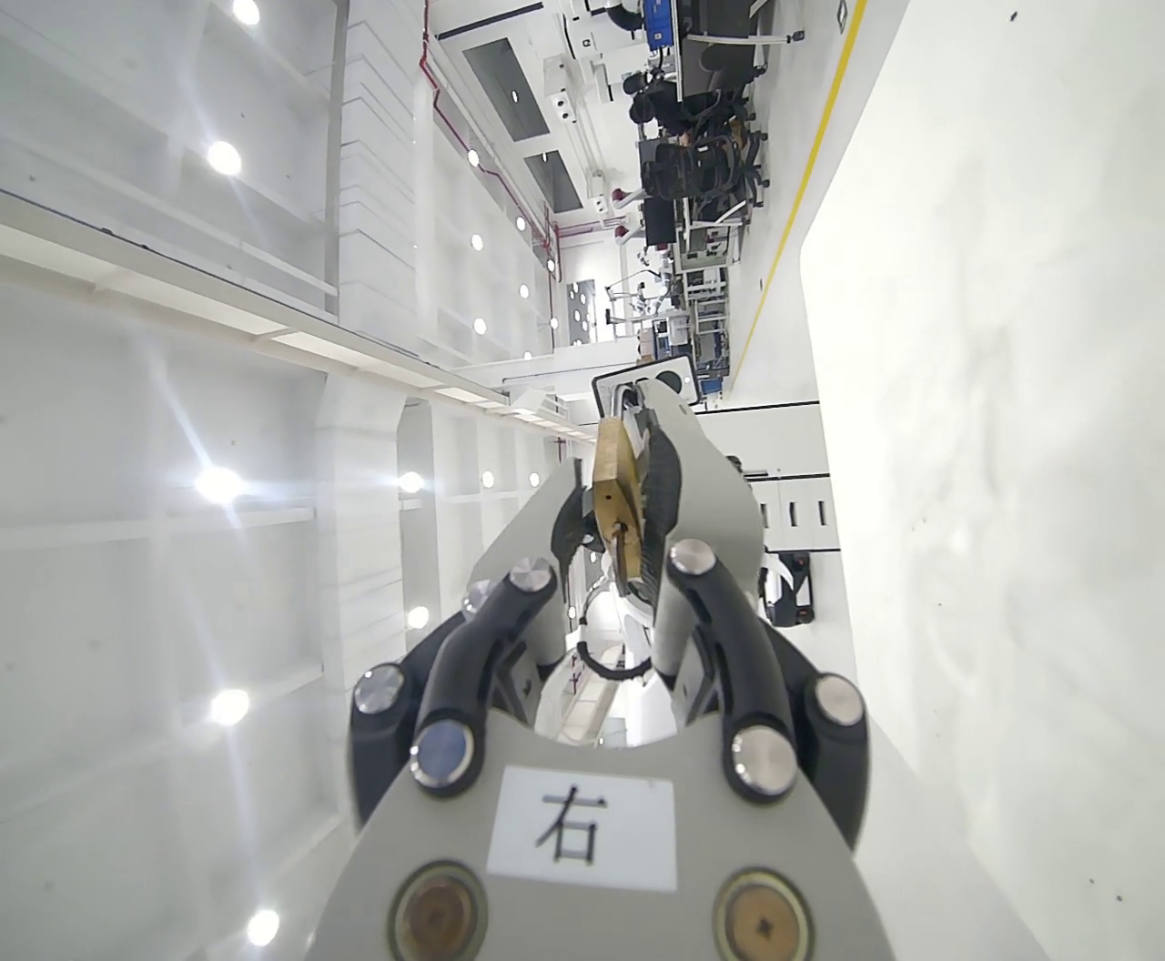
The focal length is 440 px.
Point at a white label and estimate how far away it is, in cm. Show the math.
Location: (560, 825)
Opposite edges: (495, 820), (675, 837)
Span in the image = sqrt((675 - 495)**2 + (837 - 820)**2) = 181 px
Real span ~ 2.5 cm
Depth = focal length * real span / span in the image = 440 * 2.5 / 181 = 6.1 cm
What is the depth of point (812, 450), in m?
2.228
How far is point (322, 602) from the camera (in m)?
3.764
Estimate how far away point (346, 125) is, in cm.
413.0
